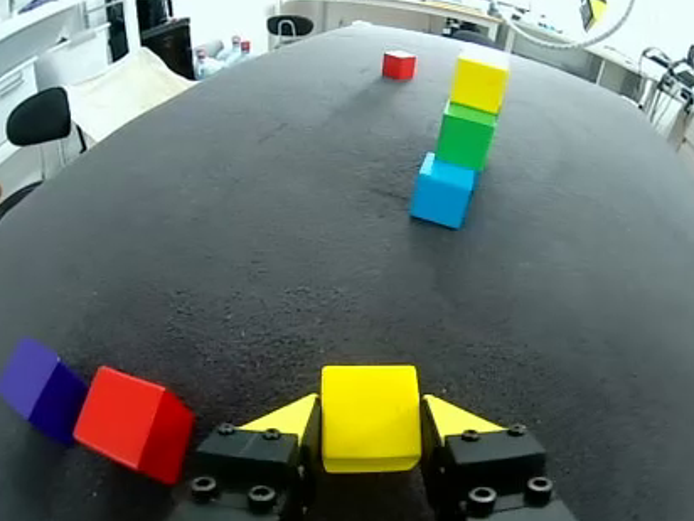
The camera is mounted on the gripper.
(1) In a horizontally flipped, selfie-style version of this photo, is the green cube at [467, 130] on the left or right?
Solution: left
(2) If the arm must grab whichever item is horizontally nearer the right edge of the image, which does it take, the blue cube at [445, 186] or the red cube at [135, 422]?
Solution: the blue cube
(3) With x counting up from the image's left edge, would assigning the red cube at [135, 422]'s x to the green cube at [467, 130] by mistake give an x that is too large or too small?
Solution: too small
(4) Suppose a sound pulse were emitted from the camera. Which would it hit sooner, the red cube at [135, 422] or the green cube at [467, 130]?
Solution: the red cube
